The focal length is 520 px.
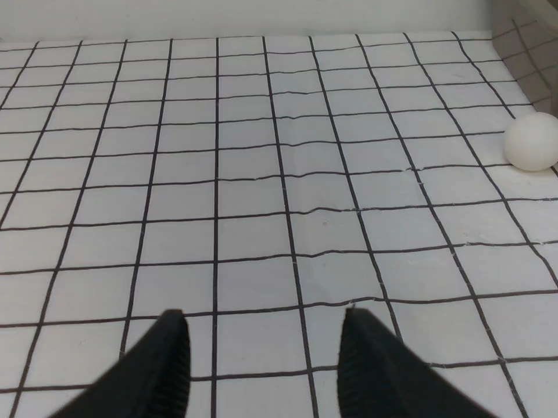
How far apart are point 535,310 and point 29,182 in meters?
0.348

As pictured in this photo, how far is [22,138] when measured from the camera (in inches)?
16.89

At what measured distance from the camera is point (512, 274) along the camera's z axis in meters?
0.321

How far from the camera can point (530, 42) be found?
0.431m

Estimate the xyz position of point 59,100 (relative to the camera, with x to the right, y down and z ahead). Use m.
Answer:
(-0.200, -0.100, 0.473)

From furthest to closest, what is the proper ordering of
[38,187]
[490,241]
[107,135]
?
[107,135] → [38,187] → [490,241]

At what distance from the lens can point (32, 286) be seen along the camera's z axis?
0.311 meters

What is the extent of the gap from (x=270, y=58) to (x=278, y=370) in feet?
1.152

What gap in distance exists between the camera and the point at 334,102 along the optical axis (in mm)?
468

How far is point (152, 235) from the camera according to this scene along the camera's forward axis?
344 millimetres

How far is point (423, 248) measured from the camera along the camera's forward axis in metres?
0.336

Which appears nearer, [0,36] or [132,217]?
[132,217]

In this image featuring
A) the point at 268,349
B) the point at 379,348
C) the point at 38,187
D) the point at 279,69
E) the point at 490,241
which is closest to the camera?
the point at 379,348

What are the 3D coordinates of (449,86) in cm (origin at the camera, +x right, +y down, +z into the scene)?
(15.3, -11.0, 48.5)

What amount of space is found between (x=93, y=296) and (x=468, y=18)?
1.547ft

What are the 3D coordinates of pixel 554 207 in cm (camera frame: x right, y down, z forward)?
(18.5, -0.1, 36.5)

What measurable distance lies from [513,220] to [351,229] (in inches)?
4.21

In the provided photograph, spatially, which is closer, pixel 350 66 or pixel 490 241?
pixel 490 241

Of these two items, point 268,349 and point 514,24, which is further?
point 514,24

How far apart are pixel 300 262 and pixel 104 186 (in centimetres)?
16.0

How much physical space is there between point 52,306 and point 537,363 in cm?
26.6

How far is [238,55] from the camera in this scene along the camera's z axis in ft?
1.758

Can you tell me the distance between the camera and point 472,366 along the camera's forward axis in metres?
0.274
